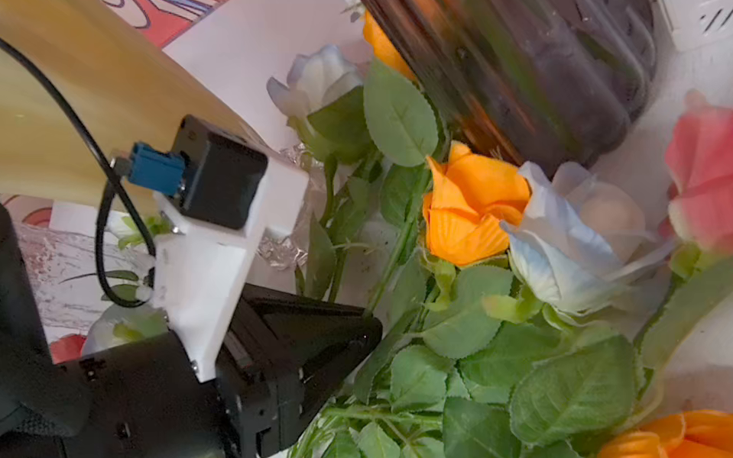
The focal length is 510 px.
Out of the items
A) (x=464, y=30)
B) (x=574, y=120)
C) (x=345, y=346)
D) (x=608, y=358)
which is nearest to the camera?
(x=608, y=358)

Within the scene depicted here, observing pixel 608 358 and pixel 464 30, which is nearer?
pixel 608 358

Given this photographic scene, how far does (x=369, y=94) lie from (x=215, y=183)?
0.112 m

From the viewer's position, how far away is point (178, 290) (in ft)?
0.718

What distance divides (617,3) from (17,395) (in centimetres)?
25.8

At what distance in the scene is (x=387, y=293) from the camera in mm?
321

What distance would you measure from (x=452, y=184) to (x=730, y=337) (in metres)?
0.138

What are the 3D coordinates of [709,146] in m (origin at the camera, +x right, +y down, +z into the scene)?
(0.117, -0.026, 0.168)

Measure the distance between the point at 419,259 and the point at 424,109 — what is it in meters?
0.077

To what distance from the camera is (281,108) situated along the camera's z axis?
1.149ft

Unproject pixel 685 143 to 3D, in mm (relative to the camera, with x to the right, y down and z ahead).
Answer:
(115, -28, 179)

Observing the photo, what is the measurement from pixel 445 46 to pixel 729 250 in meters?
0.125

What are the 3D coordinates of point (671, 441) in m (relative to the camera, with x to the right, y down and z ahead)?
(0.107, 0.069, 0.164)

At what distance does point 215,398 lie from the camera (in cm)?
22.9

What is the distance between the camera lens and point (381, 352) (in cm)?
28.4

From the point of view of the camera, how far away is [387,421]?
0.267 metres

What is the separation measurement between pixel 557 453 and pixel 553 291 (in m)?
0.062

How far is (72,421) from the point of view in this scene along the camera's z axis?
0.194 metres

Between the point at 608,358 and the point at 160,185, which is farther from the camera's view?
the point at 160,185

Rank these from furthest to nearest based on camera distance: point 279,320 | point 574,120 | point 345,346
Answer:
point 345,346 → point 279,320 → point 574,120

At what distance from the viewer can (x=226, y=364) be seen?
21.9 centimetres

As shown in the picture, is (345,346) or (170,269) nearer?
(170,269)

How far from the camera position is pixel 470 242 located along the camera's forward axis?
0.256 meters
